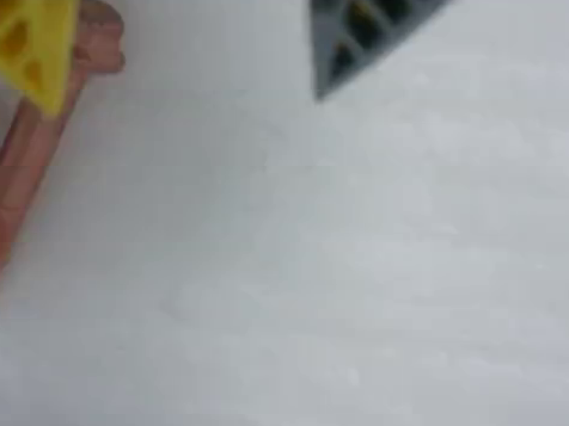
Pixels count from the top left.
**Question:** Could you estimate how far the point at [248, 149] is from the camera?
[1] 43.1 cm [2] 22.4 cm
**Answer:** 2

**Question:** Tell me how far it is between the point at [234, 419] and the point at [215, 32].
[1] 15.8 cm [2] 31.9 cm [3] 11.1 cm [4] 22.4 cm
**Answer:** 1

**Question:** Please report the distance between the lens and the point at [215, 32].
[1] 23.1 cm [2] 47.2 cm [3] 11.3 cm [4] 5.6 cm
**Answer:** 1

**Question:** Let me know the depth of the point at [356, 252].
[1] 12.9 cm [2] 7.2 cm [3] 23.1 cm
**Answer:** 3

